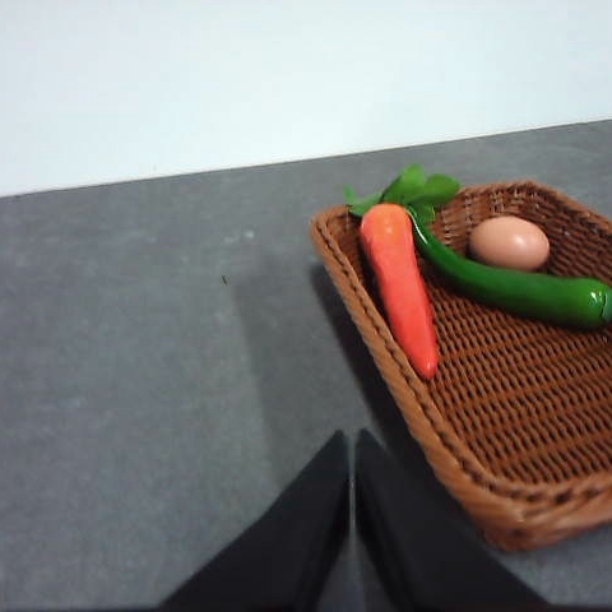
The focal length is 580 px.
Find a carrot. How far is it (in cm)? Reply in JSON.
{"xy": [400, 283], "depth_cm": 36.8}
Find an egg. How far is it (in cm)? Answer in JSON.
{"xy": [510, 242], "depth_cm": 42.1}
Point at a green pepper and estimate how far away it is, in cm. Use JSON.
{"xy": [515, 290], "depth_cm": 38.2}
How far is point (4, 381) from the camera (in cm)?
38.2
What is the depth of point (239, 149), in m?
0.72
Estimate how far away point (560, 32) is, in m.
0.75
